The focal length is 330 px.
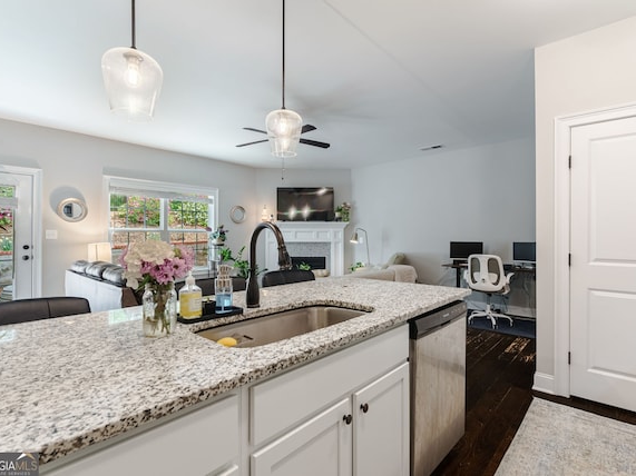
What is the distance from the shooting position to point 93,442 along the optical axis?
23.0 inches

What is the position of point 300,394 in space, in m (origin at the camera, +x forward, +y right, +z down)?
(0.99, -0.05, 0.46)

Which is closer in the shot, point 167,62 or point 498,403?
point 498,403

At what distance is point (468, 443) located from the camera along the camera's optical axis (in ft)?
6.45

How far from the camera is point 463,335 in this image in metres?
1.89

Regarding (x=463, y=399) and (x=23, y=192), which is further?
(x=23, y=192)

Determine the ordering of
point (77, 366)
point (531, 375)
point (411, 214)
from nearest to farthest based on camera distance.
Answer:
point (77, 366) < point (531, 375) < point (411, 214)

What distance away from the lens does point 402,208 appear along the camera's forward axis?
21.3ft

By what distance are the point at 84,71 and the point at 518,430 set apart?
14.5 feet

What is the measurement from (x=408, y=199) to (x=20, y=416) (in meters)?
6.29

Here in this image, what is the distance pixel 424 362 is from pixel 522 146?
4.71 m

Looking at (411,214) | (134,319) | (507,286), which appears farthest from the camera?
(411,214)

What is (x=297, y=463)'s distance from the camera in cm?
99

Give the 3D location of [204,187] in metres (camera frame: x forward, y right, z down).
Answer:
(6.41, -2.16, -0.97)

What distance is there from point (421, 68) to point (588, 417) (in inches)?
116

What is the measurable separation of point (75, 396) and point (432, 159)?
6.15m

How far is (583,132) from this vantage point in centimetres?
238

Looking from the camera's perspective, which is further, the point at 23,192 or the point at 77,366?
the point at 23,192

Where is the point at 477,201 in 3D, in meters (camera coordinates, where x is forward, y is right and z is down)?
(5.50, 2.65, -0.60)

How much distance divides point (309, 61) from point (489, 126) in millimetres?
2869

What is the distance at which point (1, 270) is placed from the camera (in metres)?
4.36

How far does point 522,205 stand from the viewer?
16.4 ft

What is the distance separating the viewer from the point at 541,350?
8.35ft
